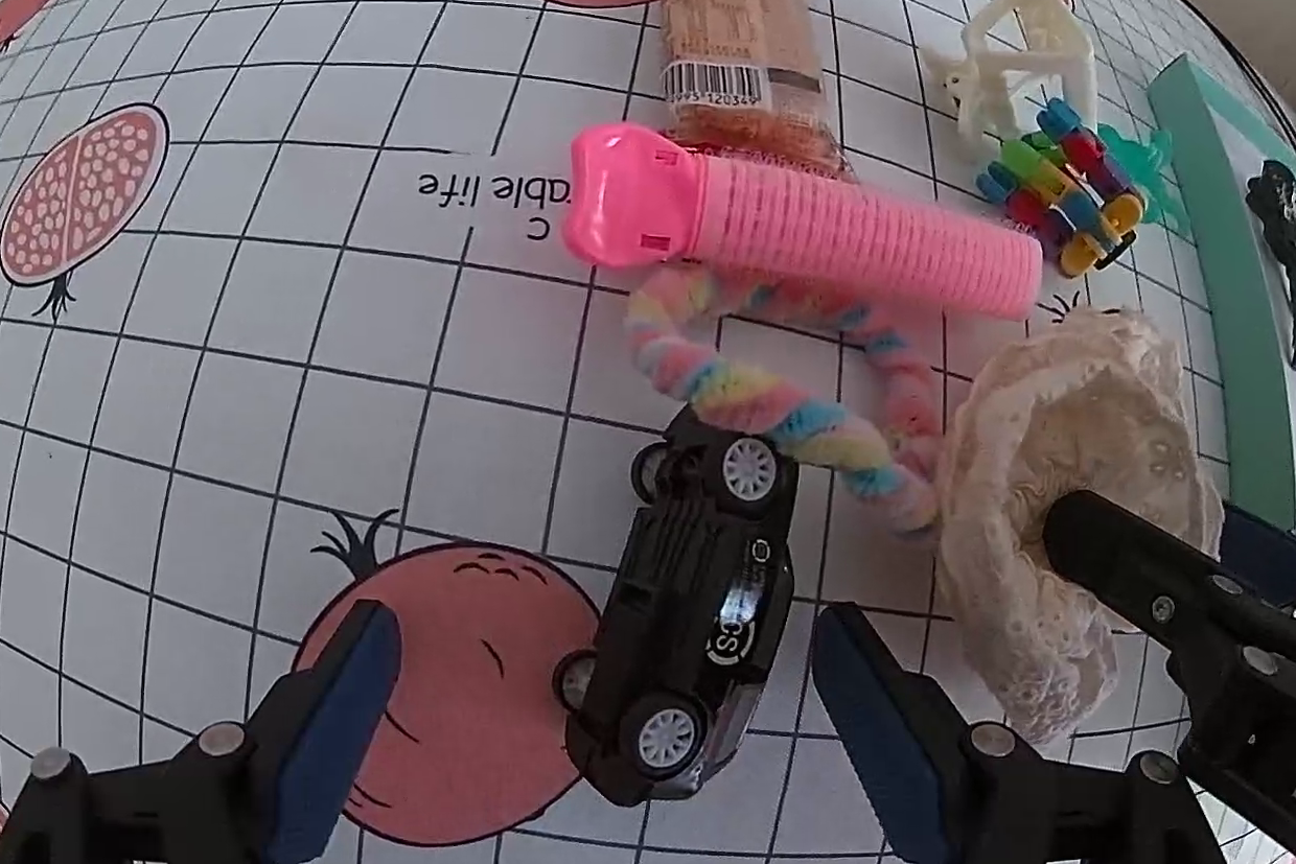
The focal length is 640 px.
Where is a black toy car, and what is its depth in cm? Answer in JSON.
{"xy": [694, 611], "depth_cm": 9.5}
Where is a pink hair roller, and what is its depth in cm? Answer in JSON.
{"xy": [804, 219], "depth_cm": 11.4}
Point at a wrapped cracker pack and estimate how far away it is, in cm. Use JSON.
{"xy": [736, 26], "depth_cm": 12.5}
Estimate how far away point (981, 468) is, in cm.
9.4
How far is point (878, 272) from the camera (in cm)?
11.8
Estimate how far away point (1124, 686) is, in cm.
12.7
